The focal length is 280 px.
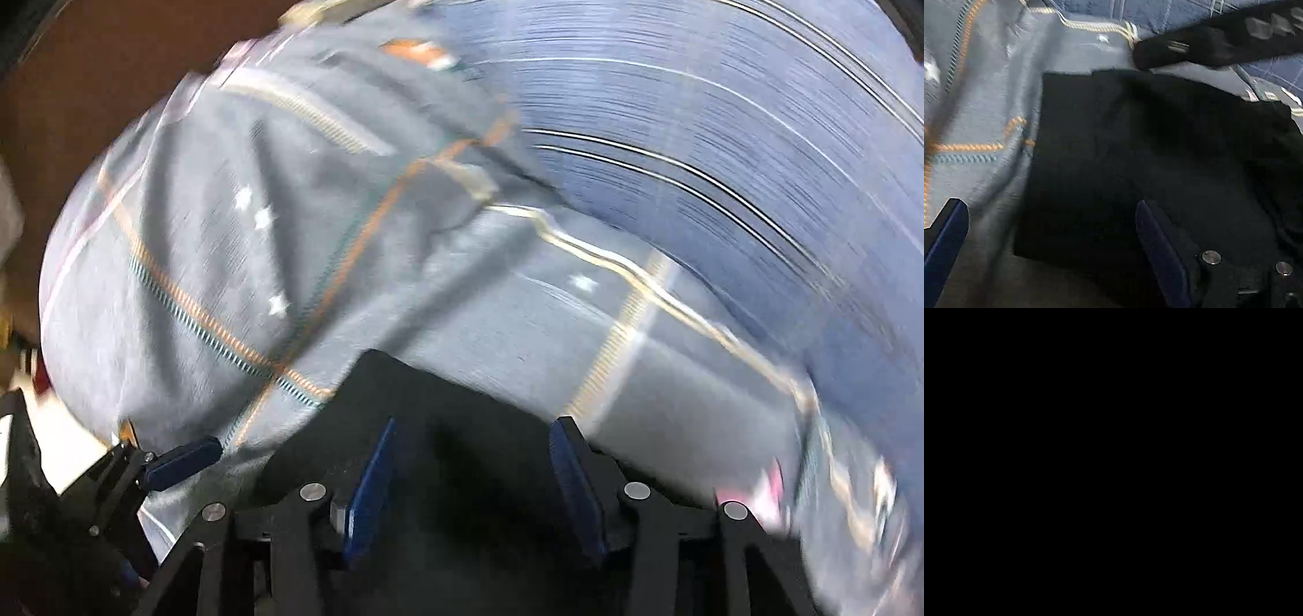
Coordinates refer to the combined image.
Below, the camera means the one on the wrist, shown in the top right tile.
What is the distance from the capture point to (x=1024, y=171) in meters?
0.16

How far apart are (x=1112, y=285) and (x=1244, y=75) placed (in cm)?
37.7

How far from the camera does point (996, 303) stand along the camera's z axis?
107 mm

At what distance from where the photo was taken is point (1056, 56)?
0.25 m

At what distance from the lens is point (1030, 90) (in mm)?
201

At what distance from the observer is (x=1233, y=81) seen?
0.34 m

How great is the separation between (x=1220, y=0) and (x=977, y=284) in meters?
0.43

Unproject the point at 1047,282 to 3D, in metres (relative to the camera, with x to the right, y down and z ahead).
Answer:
(-0.030, 0.064, 0.123)

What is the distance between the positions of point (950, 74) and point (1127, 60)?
18.3 centimetres

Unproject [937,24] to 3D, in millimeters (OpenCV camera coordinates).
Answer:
(-124, -93, 152)

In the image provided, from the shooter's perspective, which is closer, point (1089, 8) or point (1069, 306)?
point (1069, 306)

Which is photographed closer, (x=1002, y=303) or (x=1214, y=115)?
(x=1002, y=303)

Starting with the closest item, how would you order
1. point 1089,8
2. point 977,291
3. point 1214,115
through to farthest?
point 977,291, point 1214,115, point 1089,8

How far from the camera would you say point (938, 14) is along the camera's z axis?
15.4 centimetres

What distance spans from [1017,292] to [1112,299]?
4.8 centimetres

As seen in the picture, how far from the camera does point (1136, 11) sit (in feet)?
1.16

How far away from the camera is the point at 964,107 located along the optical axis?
0.17m

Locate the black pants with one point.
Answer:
(1177, 166)
